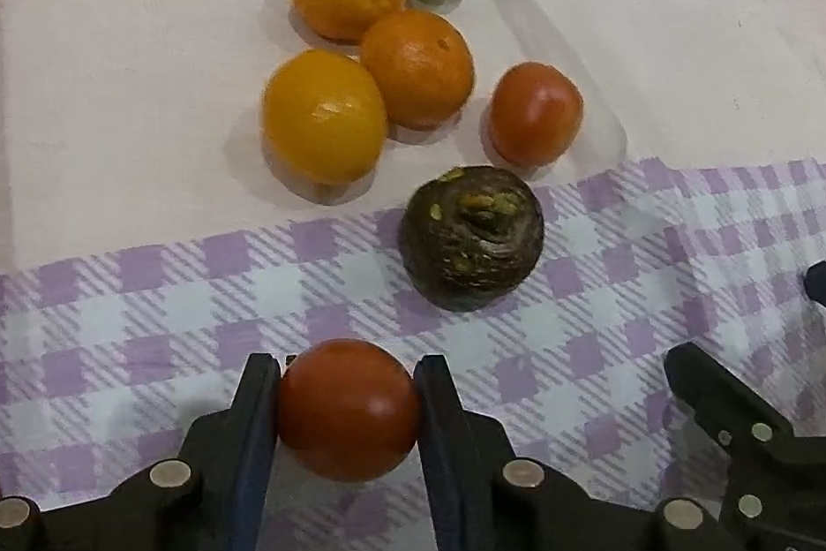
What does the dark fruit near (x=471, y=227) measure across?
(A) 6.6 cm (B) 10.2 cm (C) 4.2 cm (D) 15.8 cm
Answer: (C)
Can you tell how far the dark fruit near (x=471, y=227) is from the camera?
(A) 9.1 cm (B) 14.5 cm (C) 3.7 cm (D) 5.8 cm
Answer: (B)
